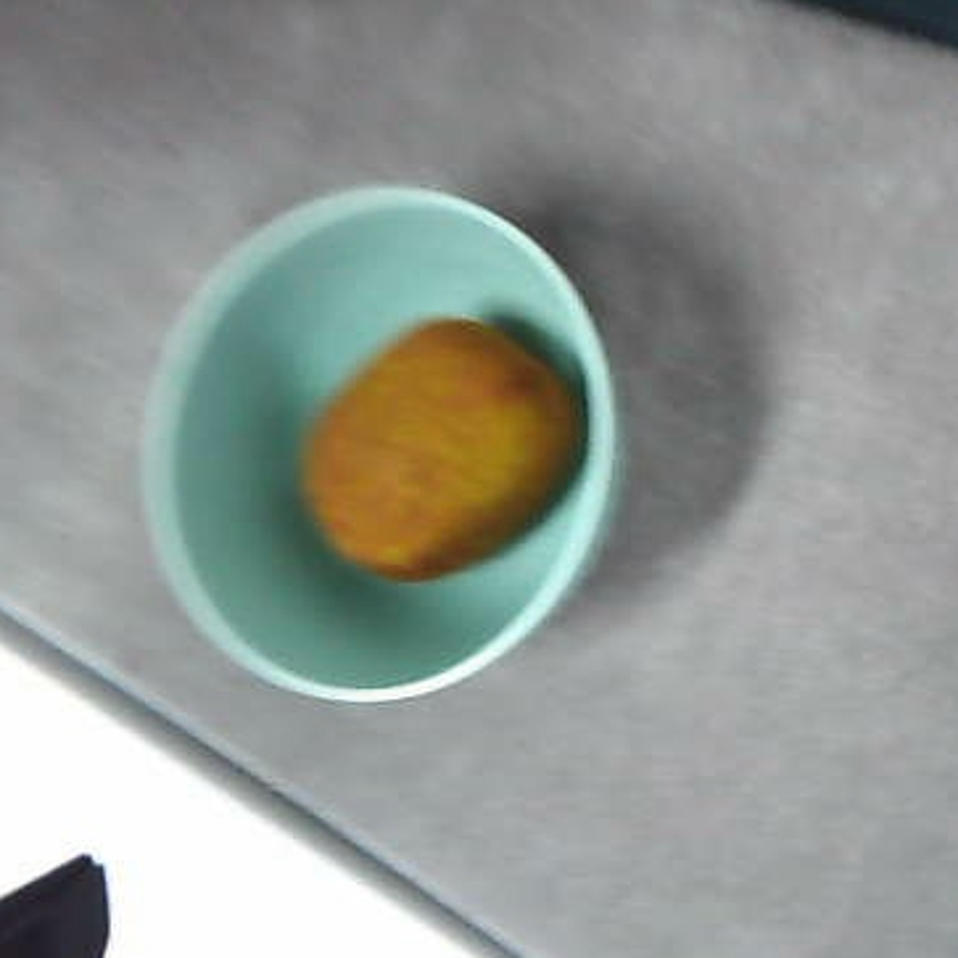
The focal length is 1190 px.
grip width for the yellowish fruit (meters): 0.069
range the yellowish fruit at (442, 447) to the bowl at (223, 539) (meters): 0.066
